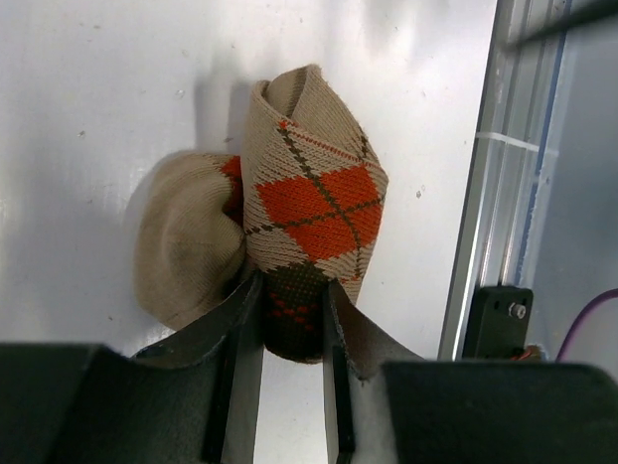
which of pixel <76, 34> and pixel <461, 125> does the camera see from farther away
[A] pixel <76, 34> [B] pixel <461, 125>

B

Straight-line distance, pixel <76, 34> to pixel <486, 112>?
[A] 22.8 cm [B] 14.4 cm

A

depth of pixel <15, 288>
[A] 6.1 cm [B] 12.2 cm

B

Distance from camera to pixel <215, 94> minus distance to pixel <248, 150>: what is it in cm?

2.0 cm

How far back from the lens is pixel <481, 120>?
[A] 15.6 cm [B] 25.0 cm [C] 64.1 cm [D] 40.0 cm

B

